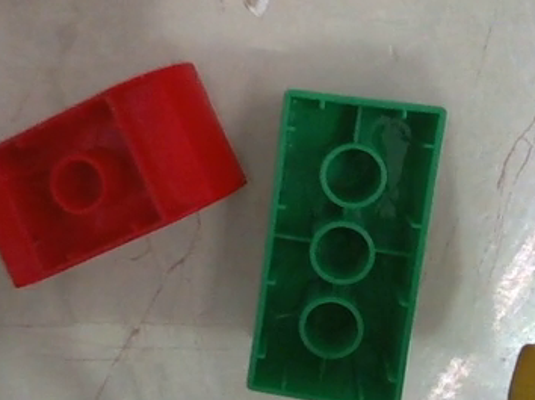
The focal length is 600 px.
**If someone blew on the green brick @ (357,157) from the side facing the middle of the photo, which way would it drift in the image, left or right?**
right

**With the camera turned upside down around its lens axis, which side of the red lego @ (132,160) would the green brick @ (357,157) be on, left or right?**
left

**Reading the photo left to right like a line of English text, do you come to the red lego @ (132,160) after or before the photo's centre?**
before

